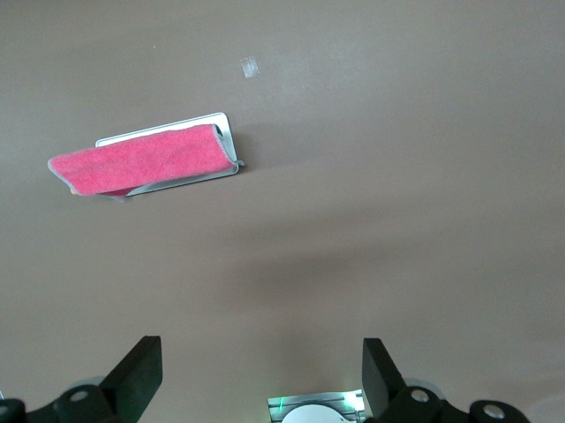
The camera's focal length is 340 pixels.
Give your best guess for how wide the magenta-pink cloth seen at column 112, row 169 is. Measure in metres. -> 0.068 m
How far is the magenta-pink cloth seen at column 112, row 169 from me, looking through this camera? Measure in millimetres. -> It's about 487 mm away.
